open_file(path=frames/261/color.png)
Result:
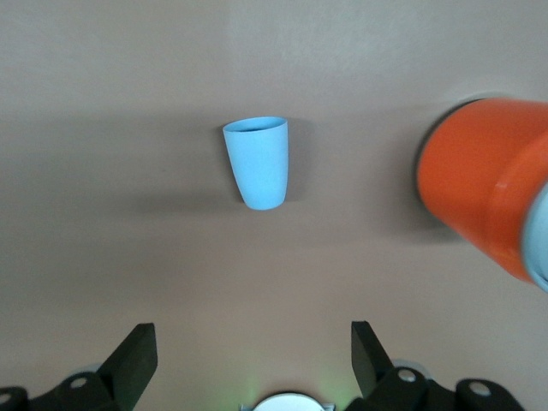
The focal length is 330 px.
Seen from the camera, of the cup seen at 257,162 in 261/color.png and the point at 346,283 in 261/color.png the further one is the point at 346,283 in 261/color.png.
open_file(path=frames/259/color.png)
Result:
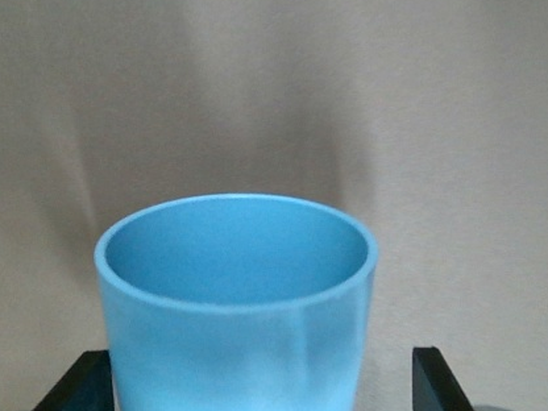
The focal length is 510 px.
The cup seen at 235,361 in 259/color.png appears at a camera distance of 12.1 cm.
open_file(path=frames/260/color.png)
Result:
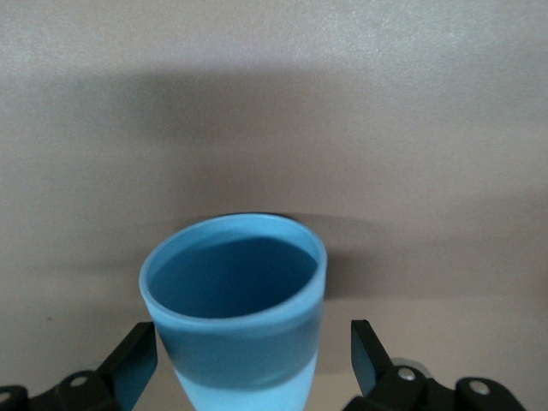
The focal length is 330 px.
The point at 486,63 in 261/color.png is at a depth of 41.4 cm.
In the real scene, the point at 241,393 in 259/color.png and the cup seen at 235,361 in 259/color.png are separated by 0.9 cm, point to point.
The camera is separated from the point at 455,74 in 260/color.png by 14.7 cm.
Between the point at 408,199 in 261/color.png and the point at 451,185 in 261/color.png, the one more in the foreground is the point at 451,185 in 261/color.png.
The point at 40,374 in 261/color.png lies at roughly 59.0 cm from the camera.
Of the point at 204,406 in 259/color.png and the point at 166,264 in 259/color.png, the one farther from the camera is the point at 166,264 in 259/color.png.
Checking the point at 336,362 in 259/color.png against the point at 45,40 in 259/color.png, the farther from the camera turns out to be the point at 45,40 in 259/color.png.
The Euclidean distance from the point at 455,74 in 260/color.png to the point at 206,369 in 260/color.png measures 16.6 cm.
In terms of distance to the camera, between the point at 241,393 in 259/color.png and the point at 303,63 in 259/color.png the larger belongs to the point at 303,63 in 259/color.png.
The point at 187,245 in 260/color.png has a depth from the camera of 17.3 cm.
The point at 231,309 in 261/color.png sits 54.9 cm from the camera.
